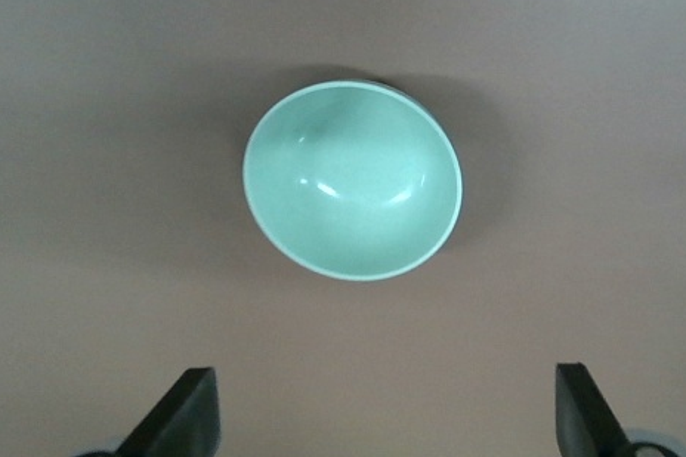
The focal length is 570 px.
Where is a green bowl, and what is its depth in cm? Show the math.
Location: (352, 175)
Edges: (244, 181), (460, 181)
Span in pixels = 460 - 244 = 216 px
True span ≈ 13.9 cm
Depth = focal length * true span / span in pixels = 570 * 13.9 / 216 = 36.7 cm
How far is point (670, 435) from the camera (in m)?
0.491
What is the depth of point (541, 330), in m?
0.455
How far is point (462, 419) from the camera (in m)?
0.501
